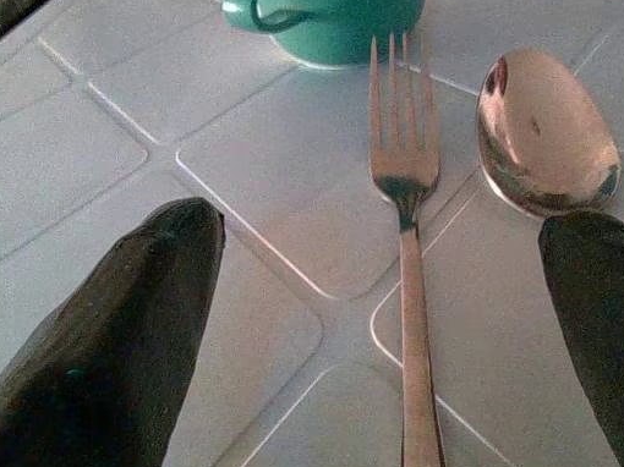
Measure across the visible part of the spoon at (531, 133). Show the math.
Actual size: about 3.7 cm
Edge pixels: (478, 143), (604, 120)
Size in the image = sqrt((604 - 478)^2 + (143 - 120)^2) = 128 px
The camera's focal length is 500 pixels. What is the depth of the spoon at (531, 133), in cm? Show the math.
Depth = focal length * actual size / size in the image = 500 * 3.7 / 128 = 14.5 cm
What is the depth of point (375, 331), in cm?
12.2
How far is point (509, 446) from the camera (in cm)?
9.8
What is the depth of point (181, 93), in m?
0.227
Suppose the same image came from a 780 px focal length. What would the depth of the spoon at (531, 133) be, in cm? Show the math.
Depth = focal length * actual size / size in the image = 780 * 3.7 / 128 = 22.5 cm
